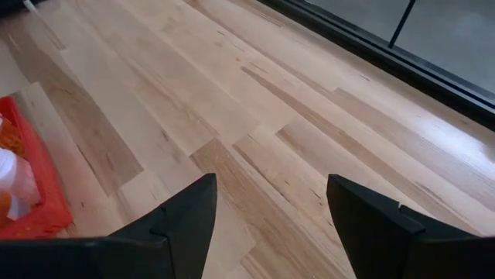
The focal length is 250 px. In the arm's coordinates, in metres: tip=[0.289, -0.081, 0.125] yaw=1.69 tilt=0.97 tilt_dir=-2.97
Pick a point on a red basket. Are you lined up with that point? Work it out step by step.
Red basket: at (49, 218)
Spot straight below the gripper: (277, 249)
Gap right in the image ≈ -0.186 m
Gap up in the image ≈ 0.016 m
Image right, in the arm's axes = (cos(yaw), sin(yaw)) = (cos(1.69), sin(1.69)) = (-0.119, 0.993)
Image up, in the arm's axes = (-sin(yaw), cos(yaw)) = (-0.993, -0.119)
Move = gap right × image right + gap up × image up = -0.186 × (-0.119, 0.993) + 0.016 × (-0.993, -0.119) = (0.006, -0.187) m
New position = tip + move = (0.289, -0.081) + (0.006, -0.187) = (0.295, -0.268) m
Distance to move = √(0.006² + (-0.187)²) = 0.187 m
Lined up (within 0.02 m)? 0.187 ≥ 0.02, so no
